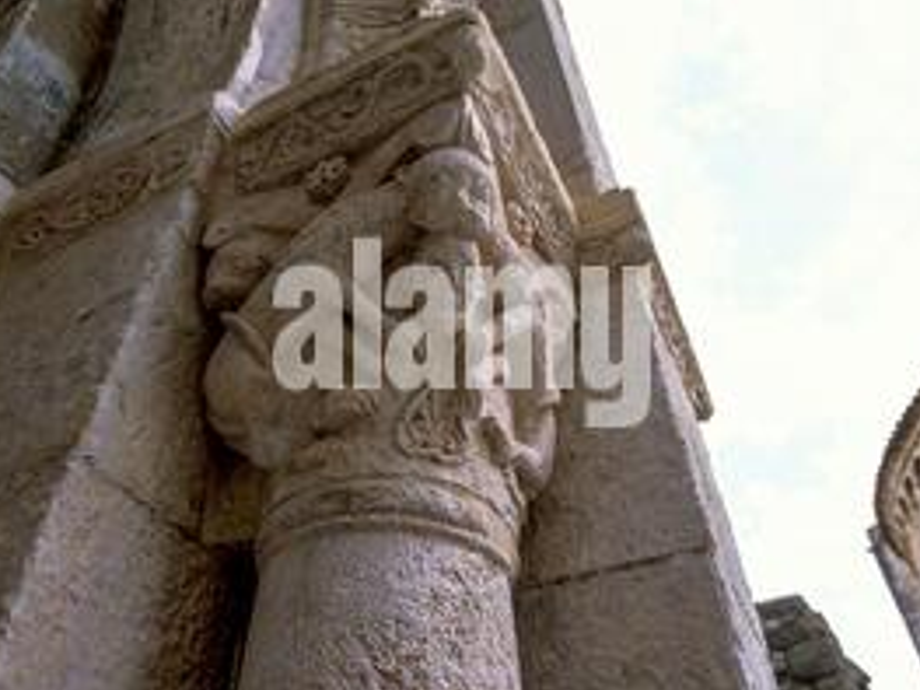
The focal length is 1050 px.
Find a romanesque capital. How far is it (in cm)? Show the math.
Pixel: (348, 239)
Endpoints: (383, 520), (404, 36)
Apparent span = √((404 - 383)² + (520 - 36)²) = 484 px
Physical span ≈ 45.0 cm
Depth = focal length · physical span / apparent span = 1050 · 45.0 / 484 = 97.6 cm
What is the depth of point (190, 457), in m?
0.930
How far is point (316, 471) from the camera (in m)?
0.861
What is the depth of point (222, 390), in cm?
92.9
